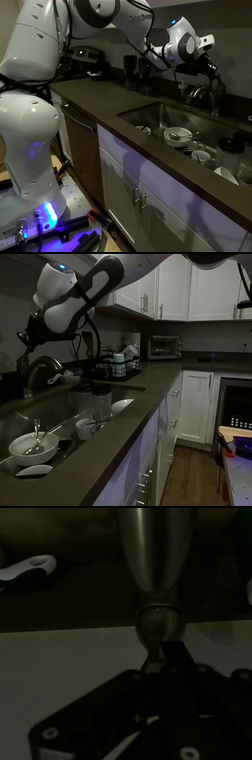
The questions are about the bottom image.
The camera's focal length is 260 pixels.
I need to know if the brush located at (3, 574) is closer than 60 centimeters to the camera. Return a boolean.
true

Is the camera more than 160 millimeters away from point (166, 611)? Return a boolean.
true

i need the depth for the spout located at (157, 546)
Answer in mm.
roughly 107 millimeters

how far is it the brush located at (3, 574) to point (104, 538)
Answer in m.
roughly 0.145 meters

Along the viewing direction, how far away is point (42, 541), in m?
roughly 0.368 meters

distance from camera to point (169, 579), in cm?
roughly 13.3 centimeters

